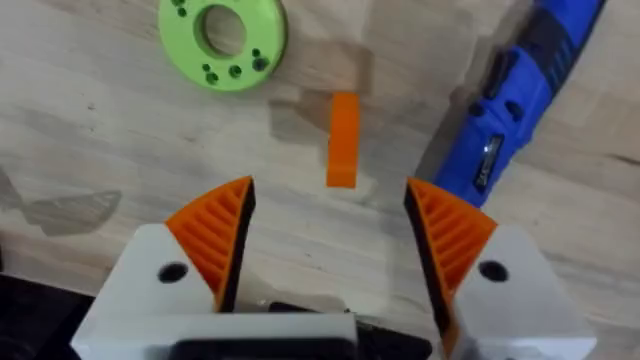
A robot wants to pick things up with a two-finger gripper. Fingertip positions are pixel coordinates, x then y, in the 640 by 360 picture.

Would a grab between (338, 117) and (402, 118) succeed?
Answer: No

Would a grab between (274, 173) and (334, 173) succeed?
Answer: No

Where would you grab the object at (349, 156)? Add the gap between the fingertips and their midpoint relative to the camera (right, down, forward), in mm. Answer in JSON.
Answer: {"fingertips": [[314, 138], [372, 144]], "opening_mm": 42, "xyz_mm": [14, -24, 260]}

